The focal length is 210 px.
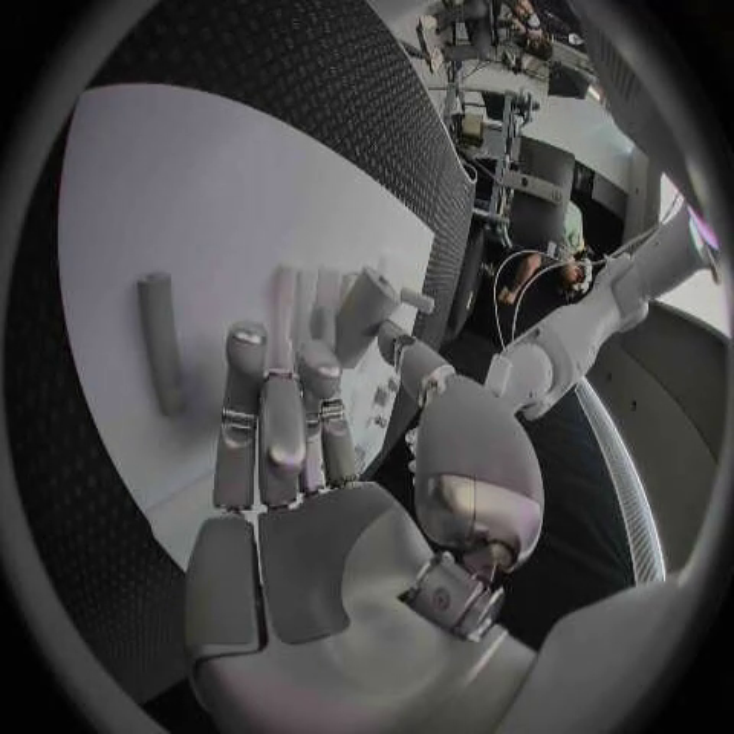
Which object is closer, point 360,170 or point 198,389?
point 198,389

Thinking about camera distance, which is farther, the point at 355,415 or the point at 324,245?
the point at 355,415

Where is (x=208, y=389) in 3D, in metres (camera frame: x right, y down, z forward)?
(-0.087, 0.010, 0.097)

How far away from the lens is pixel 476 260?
117.2cm

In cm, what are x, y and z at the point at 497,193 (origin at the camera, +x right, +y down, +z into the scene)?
(72.7, -74.1, 80.6)

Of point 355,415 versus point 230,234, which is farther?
point 355,415

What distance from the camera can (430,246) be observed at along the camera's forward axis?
12.12 inches

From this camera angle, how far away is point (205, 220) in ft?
0.226

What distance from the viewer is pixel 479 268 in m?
1.264

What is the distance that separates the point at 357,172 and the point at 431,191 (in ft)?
0.588

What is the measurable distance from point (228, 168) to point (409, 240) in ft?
0.705

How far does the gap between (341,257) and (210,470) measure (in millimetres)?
157

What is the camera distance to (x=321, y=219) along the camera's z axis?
0.124m

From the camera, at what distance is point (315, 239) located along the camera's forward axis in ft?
0.415

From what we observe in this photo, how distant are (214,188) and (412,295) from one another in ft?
0.712

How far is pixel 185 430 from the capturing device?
0.089 meters

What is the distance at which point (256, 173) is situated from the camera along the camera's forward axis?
0.079 meters
